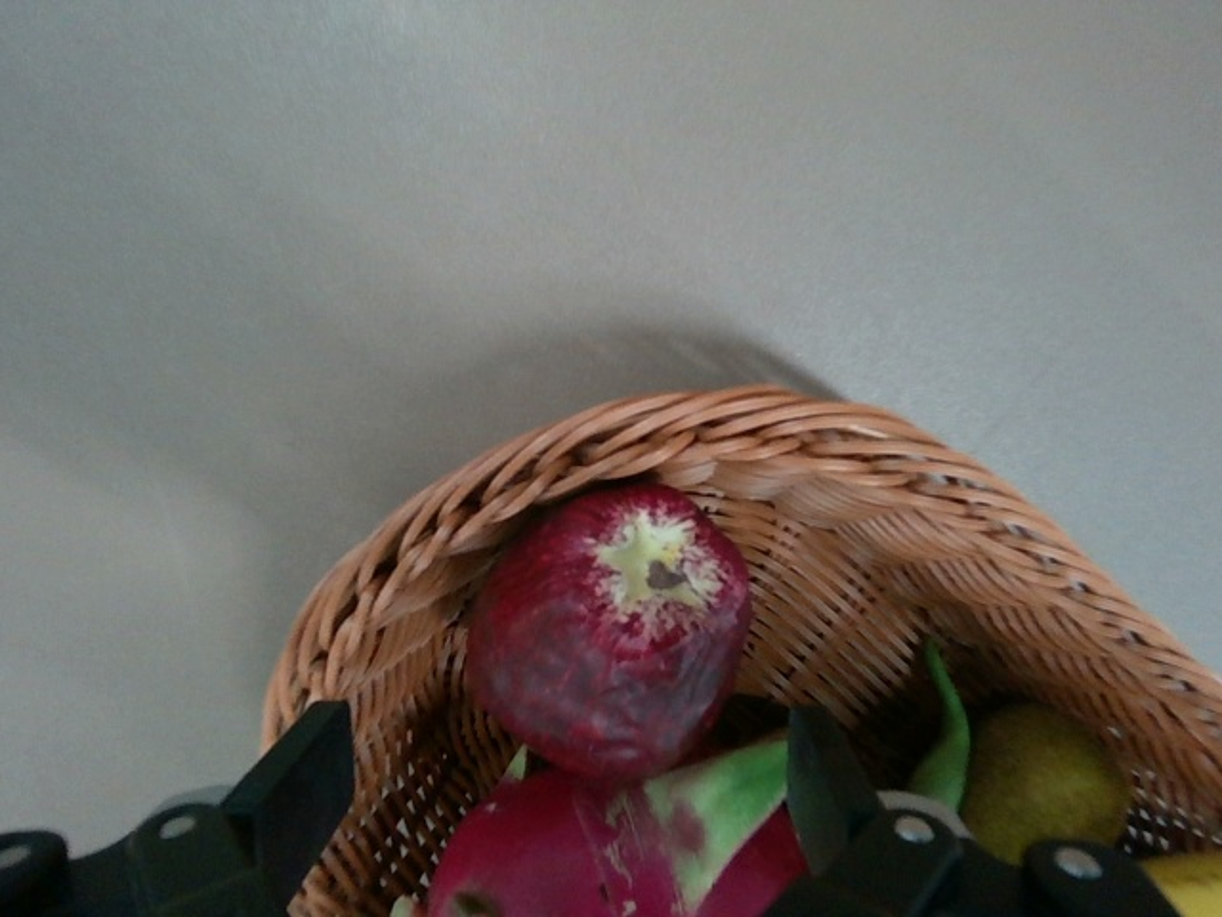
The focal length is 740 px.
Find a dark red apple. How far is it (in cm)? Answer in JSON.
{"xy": [608, 631], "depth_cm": 16.1}
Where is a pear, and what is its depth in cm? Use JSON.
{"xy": [1041, 776], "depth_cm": 21.5}
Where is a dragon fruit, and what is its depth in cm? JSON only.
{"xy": [573, 860], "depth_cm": 18.1}
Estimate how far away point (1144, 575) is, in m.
0.262
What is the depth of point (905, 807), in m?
0.118
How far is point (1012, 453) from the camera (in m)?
0.248
